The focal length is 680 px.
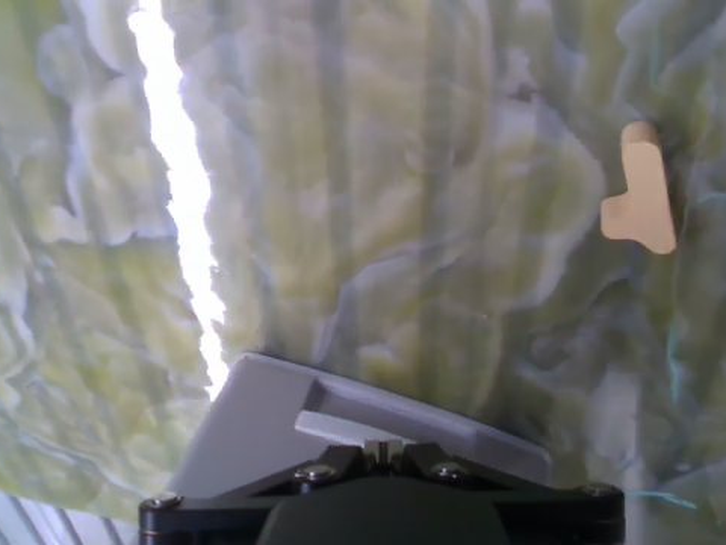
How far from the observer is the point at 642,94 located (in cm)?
22.3

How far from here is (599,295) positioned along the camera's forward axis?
27.9 cm

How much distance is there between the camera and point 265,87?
0.851 ft

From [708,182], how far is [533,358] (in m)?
0.11

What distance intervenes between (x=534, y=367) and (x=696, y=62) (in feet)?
0.50

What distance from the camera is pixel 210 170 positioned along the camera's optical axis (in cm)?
29.1

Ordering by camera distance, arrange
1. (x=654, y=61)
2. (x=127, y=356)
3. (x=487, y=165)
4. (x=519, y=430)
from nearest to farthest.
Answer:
(x=654, y=61), (x=487, y=165), (x=519, y=430), (x=127, y=356)

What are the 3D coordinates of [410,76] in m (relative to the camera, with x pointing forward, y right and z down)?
(0.241, 0.017, -0.069)

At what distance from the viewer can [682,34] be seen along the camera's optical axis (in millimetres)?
208

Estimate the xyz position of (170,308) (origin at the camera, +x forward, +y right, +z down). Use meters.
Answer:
(0.355, -0.098, 0.018)

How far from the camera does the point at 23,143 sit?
1.015 feet

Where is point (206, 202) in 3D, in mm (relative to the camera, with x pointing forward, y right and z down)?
(304, -69, -31)

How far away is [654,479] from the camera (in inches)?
13.40

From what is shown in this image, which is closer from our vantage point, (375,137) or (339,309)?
(375,137)

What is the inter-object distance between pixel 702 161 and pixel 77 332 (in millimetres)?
324

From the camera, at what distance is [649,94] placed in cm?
22.2

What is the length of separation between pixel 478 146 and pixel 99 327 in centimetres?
24.0

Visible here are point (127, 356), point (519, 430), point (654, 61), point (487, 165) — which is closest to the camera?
point (654, 61)

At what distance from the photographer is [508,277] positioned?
28.5 cm

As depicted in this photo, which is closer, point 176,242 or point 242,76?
point 242,76

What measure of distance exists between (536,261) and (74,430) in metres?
0.33

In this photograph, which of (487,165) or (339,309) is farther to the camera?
(339,309)

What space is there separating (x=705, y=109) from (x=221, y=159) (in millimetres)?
184
